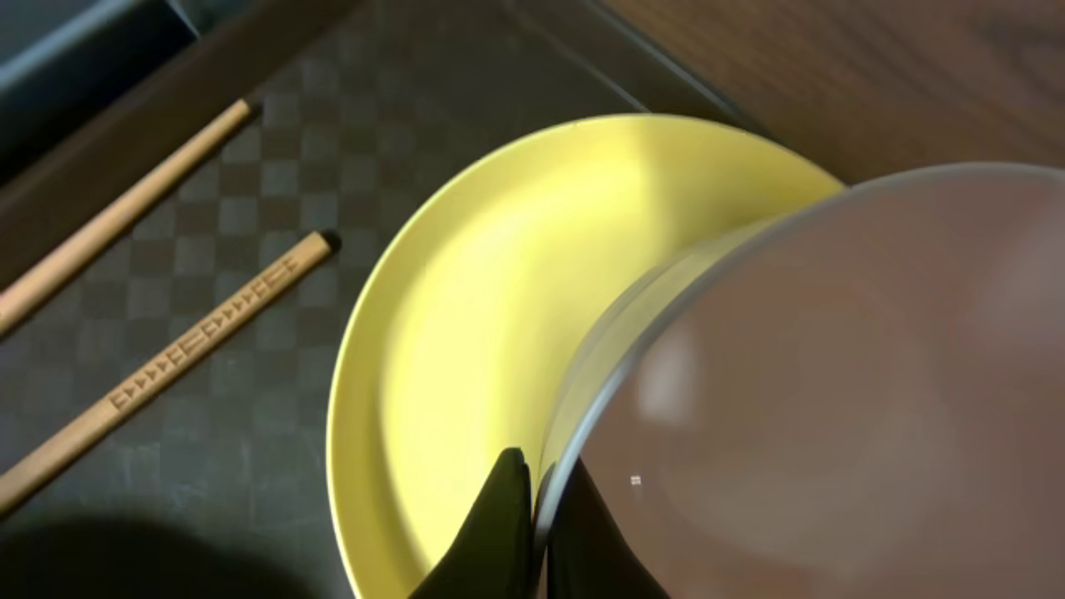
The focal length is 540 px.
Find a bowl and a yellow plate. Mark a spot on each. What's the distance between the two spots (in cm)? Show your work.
Bowl: pixel (832, 383), depth: about 12.5 cm
Yellow plate: pixel (475, 316), depth: about 16.3 cm
Offset across the image: about 8.8 cm
Depth offset = 16.3 - 12.5 = 3.8 cm
Distance = sqrt(offset across the image^2 + depth offset^2) = sqrt(8.8^2 + 3.8^2) = 9.6 cm
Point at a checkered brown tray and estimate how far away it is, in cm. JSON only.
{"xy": [360, 100], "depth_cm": 18.6}
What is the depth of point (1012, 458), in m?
0.12
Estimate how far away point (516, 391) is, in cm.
16.3
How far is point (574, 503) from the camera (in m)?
0.07
